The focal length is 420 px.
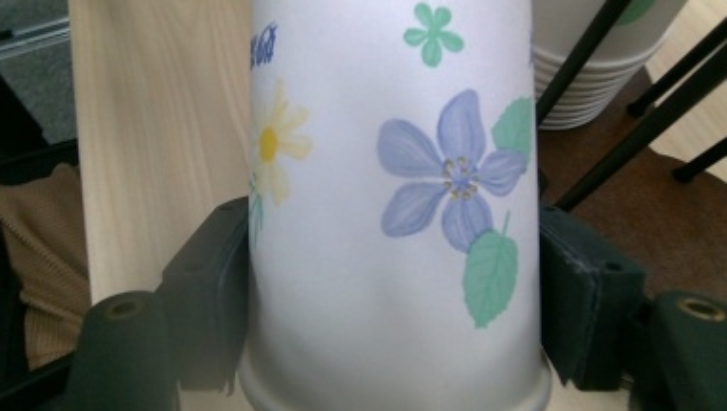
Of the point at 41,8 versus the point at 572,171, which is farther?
the point at 41,8

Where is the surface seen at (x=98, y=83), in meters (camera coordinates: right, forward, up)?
(-0.149, 0.225, 0.069)

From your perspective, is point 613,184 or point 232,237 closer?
point 232,237

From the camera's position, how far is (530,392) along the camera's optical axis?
0.06 m

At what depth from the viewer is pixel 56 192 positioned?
28.4 cm

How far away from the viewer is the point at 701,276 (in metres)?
0.17

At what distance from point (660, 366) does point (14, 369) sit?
0.947ft

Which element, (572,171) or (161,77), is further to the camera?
(161,77)

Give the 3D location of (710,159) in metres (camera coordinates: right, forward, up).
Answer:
(0.145, 0.178, 0.019)

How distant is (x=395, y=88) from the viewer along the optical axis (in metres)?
0.05

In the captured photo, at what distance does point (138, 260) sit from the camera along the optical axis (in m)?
0.18

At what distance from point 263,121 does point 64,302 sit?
0.875 ft

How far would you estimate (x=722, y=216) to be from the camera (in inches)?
7.28

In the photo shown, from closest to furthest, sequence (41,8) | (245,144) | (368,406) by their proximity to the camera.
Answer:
(368,406), (245,144), (41,8)

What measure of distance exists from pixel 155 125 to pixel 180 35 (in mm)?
63

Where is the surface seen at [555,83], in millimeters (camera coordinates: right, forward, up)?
(71, 156, 45)

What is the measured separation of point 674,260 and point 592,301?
14.9cm

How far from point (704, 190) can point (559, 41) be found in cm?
10.2

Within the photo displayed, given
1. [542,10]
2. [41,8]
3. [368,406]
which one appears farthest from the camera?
[41,8]

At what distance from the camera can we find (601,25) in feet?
0.42

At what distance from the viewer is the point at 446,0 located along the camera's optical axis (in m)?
0.05

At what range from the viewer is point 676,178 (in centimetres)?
19.2

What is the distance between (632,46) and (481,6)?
0.14 m
